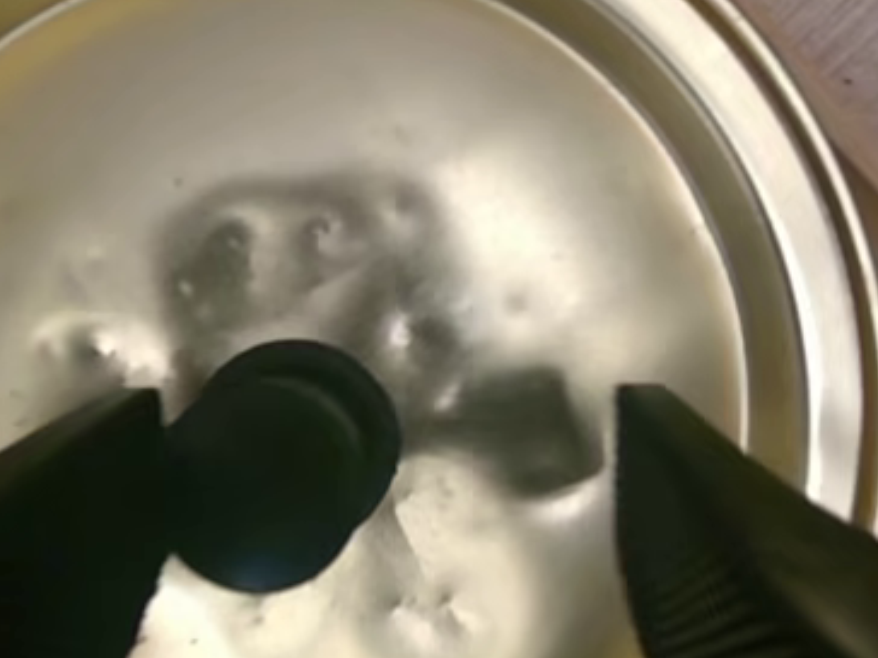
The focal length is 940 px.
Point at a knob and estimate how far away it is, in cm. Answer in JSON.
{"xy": [281, 461], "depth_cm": 11.3}
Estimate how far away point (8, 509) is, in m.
0.089
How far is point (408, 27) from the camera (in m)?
0.139
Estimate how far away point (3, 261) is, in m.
0.135
